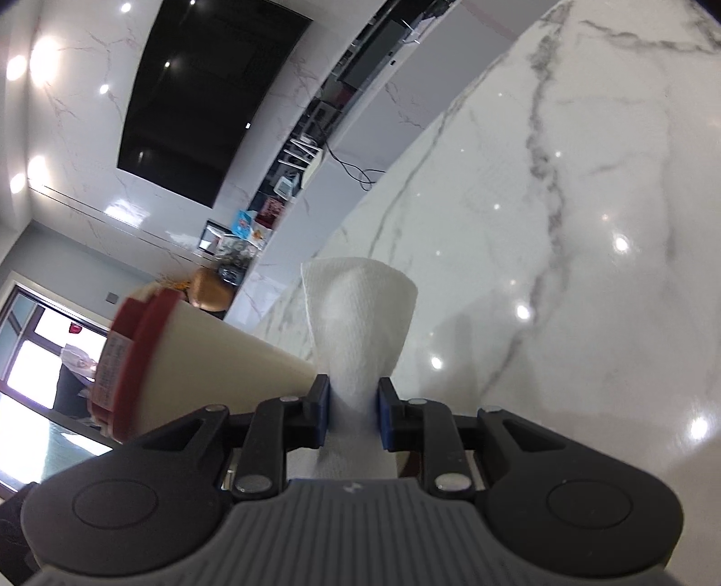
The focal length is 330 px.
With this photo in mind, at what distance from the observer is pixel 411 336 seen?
0.877ft

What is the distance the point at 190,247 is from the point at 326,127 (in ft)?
4.48

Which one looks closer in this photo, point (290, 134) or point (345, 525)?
point (345, 525)

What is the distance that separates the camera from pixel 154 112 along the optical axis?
52.95 inches

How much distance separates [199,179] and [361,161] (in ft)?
3.11

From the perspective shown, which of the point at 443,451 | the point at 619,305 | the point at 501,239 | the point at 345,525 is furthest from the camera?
the point at 501,239

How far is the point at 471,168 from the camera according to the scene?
28.3 cm

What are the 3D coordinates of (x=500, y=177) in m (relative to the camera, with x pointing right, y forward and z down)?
(0.111, 0.243, -0.092)

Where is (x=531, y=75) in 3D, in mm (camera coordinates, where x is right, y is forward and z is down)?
(164, 244, -209)

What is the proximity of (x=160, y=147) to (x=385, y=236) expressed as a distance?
1763 millimetres

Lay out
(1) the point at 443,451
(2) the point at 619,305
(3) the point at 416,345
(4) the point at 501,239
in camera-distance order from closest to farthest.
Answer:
(1) the point at 443,451 < (2) the point at 619,305 < (4) the point at 501,239 < (3) the point at 416,345

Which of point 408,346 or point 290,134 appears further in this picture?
point 290,134

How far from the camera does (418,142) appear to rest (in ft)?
1.32

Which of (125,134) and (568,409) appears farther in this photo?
(125,134)

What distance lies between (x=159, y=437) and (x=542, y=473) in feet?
0.28

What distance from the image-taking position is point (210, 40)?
1101mm

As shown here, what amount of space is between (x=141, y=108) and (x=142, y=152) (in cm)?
28.6

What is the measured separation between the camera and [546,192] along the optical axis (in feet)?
0.64

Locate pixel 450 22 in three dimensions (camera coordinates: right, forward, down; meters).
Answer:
(0.342, 0.940, -1.018)

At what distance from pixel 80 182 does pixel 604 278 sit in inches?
108.77

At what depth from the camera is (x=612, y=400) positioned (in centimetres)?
11.5

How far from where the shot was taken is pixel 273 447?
2.68 inches

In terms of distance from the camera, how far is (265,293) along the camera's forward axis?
2.21m
